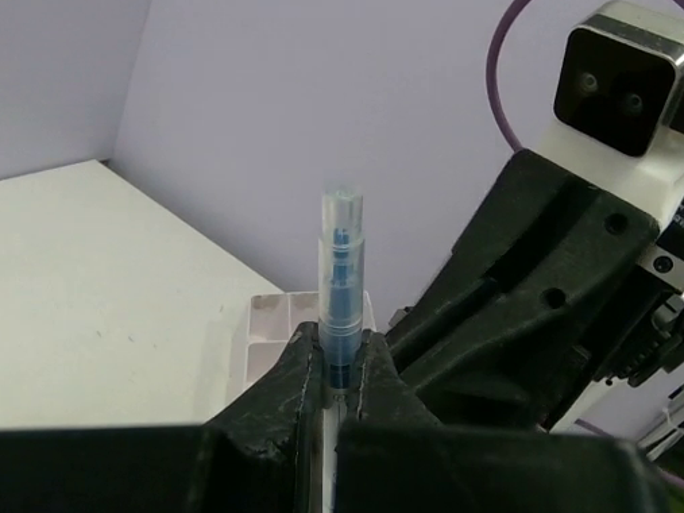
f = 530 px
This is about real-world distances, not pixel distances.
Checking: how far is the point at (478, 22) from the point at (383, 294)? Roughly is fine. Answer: The distance is about 17 inches.
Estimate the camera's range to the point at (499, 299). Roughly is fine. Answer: The camera is 7 inches from the point at (499, 299).
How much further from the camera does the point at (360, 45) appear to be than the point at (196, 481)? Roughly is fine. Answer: The point at (360, 45) is 28 inches farther back.
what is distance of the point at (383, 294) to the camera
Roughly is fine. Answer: About 34 inches.
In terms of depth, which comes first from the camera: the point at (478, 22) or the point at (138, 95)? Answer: Going with the point at (478, 22).
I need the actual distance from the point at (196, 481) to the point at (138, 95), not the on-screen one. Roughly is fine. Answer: Straight line: 38 inches.
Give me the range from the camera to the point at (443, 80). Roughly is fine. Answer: Its depth is about 28 inches.
